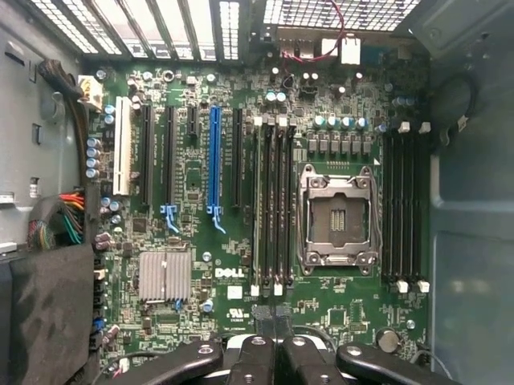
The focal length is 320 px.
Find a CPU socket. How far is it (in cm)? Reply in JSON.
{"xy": [337, 216], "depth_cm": 29.7}
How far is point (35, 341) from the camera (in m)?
0.188
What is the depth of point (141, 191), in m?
0.282
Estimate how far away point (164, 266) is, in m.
0.283
